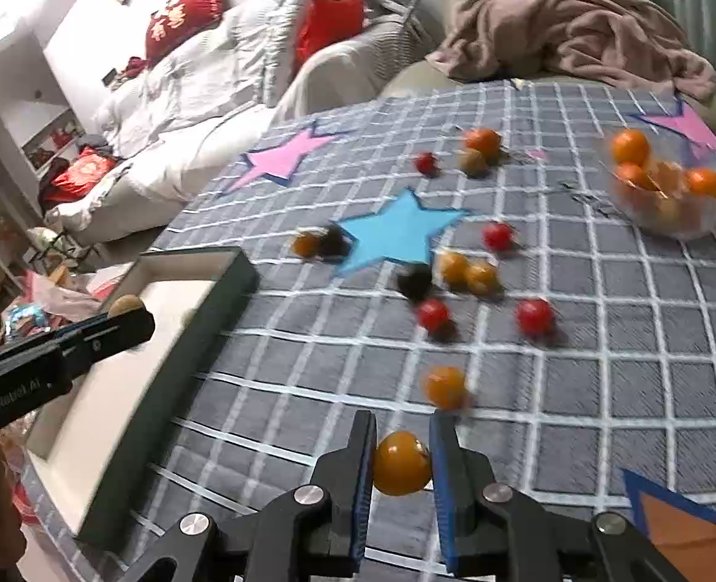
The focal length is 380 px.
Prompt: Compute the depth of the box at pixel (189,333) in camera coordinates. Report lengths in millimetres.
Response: 285

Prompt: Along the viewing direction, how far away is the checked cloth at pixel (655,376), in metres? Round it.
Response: 0.16

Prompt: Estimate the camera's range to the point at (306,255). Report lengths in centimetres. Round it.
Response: 34

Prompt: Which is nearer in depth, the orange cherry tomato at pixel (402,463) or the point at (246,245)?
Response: orange cherry tomato at pixel (402,463)

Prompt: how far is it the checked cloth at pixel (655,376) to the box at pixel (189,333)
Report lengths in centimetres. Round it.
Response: 33

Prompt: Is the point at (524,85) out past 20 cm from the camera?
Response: yes

